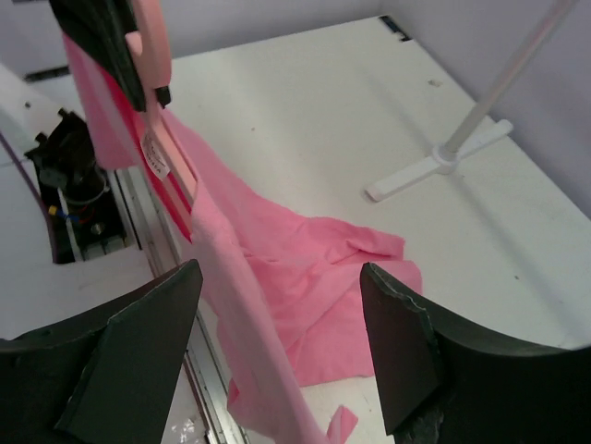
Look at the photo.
Measure the point at (90, 47) to the point at (191, 75), straight line. Give it in metres.
Looks like 0.605 m.
Where along the depth axis is the point at (80, 421), counting from the camera? Give it in metres.
It's roughly 0.069 m from the lens.
distance from camera to the point at (419, 261)? Give it in metres.
Depth: 0.587 m.
